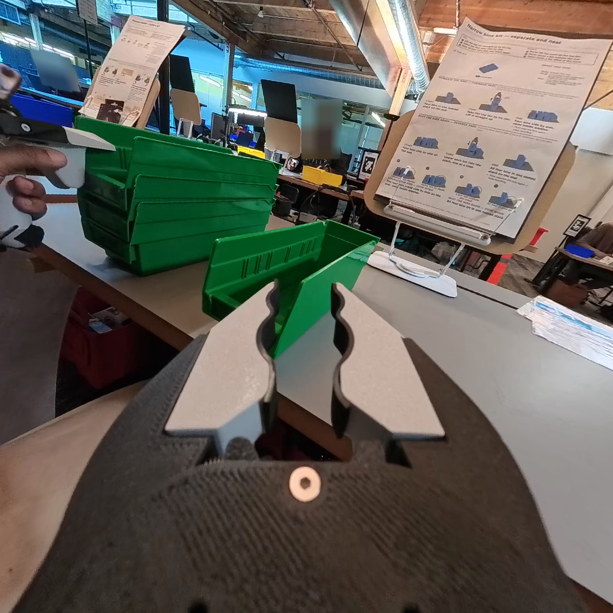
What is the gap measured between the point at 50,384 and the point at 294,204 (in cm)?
204.4

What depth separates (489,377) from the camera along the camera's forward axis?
1.143ft

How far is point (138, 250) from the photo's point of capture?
0.323 metres

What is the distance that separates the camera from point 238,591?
38 mm

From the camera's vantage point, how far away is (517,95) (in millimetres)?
512

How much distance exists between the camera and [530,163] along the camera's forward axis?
0.485 metres

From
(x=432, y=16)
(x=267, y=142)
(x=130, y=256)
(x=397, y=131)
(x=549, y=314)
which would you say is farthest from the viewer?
(x=432, y=16)

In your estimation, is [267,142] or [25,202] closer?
[25,202]

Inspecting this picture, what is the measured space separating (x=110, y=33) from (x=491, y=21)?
671.0cm

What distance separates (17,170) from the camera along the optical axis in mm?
251

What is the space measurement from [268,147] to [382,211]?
199.8cm

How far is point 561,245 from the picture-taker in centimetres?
398.6

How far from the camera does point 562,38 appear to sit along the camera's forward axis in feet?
1.719

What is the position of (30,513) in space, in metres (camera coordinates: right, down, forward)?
(-0.221, 0.166, 0.207)

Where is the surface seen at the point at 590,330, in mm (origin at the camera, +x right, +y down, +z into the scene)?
(675, 57, 612)

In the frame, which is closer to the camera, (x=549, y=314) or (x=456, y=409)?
(x=456, y=409)

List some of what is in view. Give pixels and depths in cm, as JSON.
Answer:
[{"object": "stand", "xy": [439, 285], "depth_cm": 62.2}, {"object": "single green bin", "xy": [285, 265], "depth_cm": 38.0}]

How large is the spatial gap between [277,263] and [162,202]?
0.159 metres
